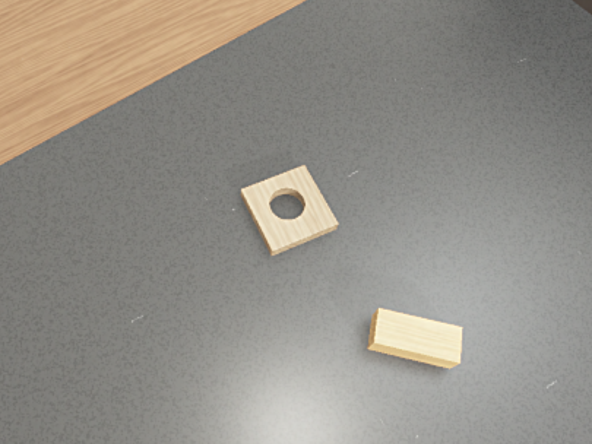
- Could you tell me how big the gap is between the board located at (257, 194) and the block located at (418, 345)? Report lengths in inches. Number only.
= 3.0
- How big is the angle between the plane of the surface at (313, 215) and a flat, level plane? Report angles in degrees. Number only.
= 1
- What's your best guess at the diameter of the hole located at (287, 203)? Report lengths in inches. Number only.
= 1.2
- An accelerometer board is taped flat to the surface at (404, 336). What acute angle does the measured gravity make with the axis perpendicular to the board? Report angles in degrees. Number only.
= 0
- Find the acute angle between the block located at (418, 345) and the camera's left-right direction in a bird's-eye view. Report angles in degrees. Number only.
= 11
